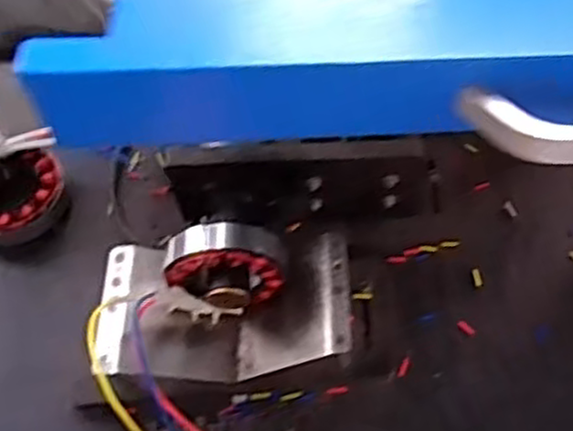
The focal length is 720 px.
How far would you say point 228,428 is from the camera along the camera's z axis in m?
0.545

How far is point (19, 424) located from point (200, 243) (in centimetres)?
19.8

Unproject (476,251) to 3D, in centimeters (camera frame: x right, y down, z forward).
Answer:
(17.2, 3.3, 63.3)

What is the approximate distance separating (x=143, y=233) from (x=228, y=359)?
150 mm

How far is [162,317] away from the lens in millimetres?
572

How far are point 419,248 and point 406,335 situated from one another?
81 mm

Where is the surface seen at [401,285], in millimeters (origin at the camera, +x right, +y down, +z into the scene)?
(101, 59, 617)

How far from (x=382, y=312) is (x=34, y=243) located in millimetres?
308

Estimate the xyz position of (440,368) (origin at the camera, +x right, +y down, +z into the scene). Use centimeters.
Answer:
(12.5, 12.3, 57.9)

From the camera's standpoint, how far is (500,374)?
57.7cm

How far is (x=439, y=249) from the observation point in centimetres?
63.5

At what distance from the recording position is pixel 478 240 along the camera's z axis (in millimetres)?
638

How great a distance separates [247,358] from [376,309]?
11.0 centimetres

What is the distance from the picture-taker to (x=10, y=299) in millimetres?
647

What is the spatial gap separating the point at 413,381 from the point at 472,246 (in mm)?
135

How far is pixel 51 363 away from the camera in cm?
62.7

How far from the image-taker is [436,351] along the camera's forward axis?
0.587 meters

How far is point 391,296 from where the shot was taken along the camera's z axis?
2.005 feet
